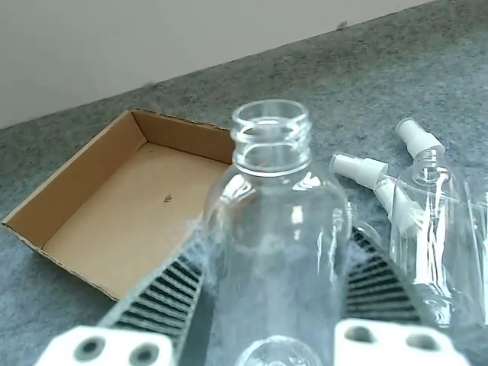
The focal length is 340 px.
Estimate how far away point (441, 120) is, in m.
0.308
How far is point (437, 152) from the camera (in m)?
0.269
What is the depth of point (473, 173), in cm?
26.3
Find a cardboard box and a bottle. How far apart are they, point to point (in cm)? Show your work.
Cardboard box: pixel (109, 216), depth ≈ 30.2 cm
Bottle: pixel (277, 224), depth ≈ 10.4 cm
Offset across the image ≈ 12.9 cm
Depth offset = 30.2 − 10.4 = 19.8 cm
Straight-line distance = √(offset across the image² + depth offset²) = √(12.9² + 19.8²) = 23.6 cm
